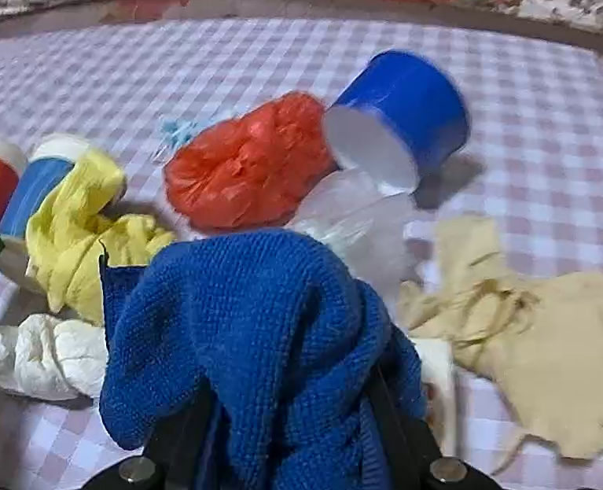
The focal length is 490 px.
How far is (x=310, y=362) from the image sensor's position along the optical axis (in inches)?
3.75

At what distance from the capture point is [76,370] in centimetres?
20.9

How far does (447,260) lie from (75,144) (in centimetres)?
22.9

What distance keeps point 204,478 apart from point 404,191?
0.229 metres

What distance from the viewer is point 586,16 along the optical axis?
414mm

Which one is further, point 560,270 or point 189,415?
point 560,270

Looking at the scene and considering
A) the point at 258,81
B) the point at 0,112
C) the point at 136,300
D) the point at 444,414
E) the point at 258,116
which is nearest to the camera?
the point at 136,300

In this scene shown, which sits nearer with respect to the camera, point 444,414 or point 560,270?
point 444,414

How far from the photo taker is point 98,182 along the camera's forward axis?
243 millimetres

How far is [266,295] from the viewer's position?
0.315 ft

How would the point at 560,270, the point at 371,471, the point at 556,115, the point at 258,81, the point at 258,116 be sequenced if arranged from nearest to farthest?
the point at 371,471 → the point at 560,270 → the point at 258,116 → the point at 556,115 → the point at 258,81

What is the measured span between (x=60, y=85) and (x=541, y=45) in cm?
52.6

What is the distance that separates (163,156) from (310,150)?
132 millimetres

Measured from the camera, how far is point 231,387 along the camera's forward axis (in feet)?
0.306

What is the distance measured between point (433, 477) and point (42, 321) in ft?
0.697

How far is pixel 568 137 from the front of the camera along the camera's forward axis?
31.9 cm

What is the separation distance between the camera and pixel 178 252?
0.358 ft

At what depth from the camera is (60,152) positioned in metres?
0.272

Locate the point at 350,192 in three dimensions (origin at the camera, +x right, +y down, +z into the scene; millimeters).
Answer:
(24, -26, 234)

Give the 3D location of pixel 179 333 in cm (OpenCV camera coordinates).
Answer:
(-2.8, 2.0, 10.7)

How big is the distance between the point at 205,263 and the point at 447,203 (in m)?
0.216

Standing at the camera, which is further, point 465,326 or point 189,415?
point 465,326

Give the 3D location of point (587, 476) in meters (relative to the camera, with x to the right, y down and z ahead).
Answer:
(0.125, 0.099, 0.165)
